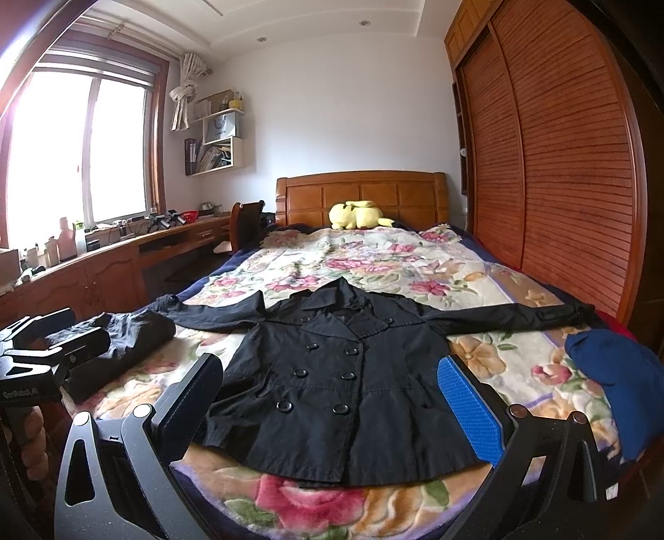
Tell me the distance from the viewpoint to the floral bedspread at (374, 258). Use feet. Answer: 4.1
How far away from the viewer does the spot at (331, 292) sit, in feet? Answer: 2.6
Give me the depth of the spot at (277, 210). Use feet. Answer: 6.7
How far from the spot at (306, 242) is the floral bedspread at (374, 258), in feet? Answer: 1.8
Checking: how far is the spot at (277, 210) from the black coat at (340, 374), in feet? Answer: 6.0
